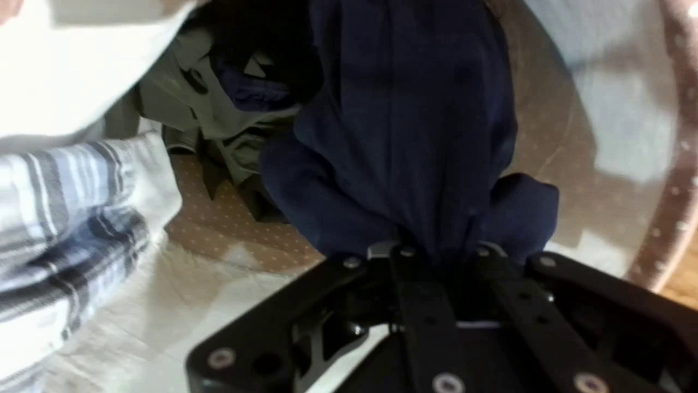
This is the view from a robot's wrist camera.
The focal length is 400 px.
> How far back from the lens is the spot at (315, 209)? Give it in metres. A rough figure will do.
0.15
> The navy garment located at (408, 131) vs the spot at (596, 326), which is nearer the lens?
spot at (596, 326)
> please estimate depth for the spot at (100, 231)
Give it in metres. A rough figure will do.
0.26
> Can you see whether the spot at (60, 198) or the spot at (274, 206) is farther from the camera?
spot at (274, 206)
> Measure the straight-line distance from the spot at (596, 326) to the navy garment located at (408, 131). Give it in metres. A rough figure will do.
0.08
> What is the distance between the camera and the spot at (289, 279)? Give it in metres. A rough figure will do.
0.44
> What's the range from the camera to the spot at (501, 197)? Give it in metres. A rough figure will do.
0.15
